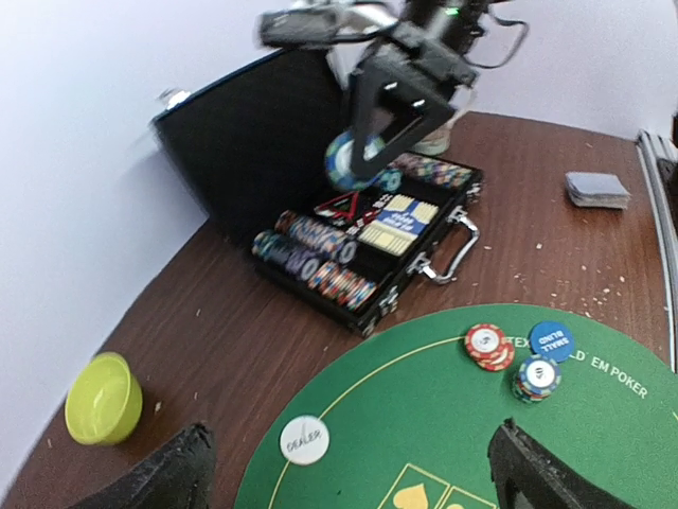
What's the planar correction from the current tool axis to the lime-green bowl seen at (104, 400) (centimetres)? You'd move 31.4 cm to the left and 21.8 cm down.
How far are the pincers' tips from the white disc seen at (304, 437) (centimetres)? Estimated at 24.3 cm.
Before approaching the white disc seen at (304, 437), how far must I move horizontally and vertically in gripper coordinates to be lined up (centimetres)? The alignment correction needed for the white disc seen at (304, 437) in the end effector's frame is 4.5 cm to the left and 18.8 cm down.
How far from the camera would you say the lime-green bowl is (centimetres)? About 35.6 cm.
